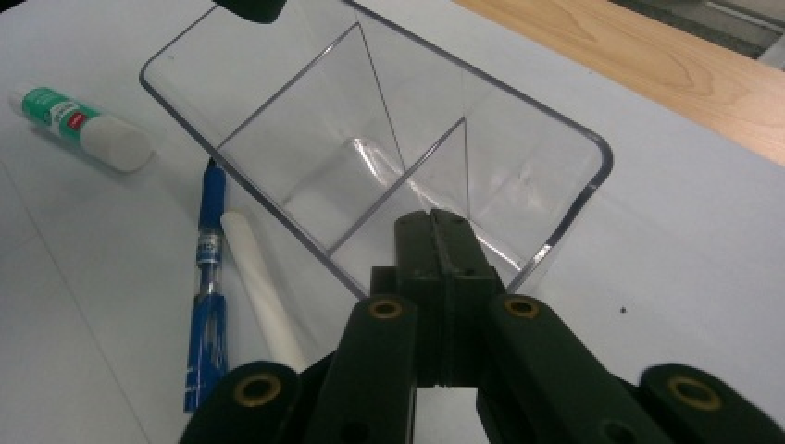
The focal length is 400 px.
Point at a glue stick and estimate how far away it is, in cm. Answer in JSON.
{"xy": [113, 141], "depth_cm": 22.1}
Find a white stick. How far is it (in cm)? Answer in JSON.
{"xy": [243, 245], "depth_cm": 19.4}
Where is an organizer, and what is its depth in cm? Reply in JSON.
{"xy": [363, 132], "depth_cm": 23.2}
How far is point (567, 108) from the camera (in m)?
0.234
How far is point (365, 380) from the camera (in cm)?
5.6
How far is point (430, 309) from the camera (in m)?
0.080
